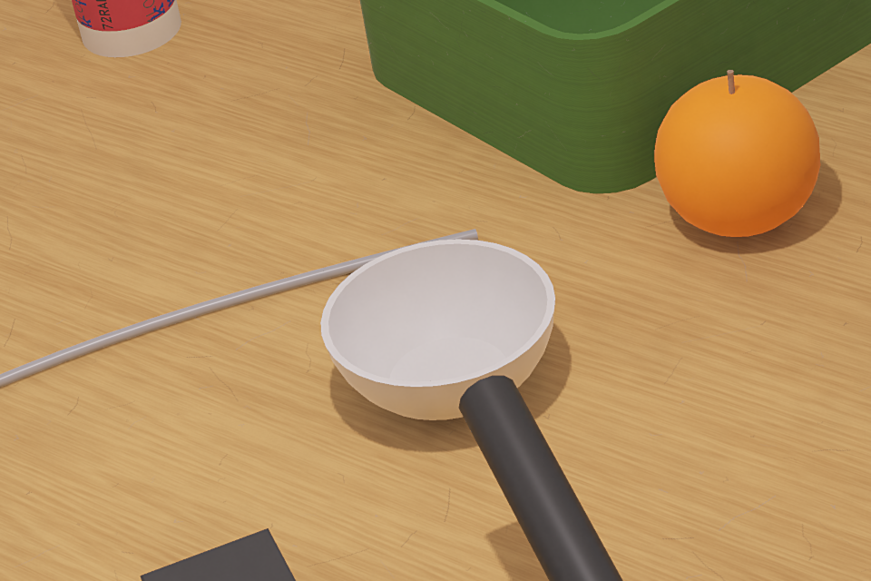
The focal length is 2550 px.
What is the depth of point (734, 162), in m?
1.020
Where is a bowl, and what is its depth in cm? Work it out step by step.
Pixel: (438, 324)
Edges: (344, 377), (543, 271)
Span in pixels = sqrt((543 - 344)**2 + (377 - 271)**2) = 225 px
True span ~ 9.2 cm
Distance from the camera = focal length * true span / span in pixels = 2550 * 9.2 / 225 = 104.3 cm
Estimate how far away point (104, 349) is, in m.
1.061
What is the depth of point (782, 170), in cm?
102.3
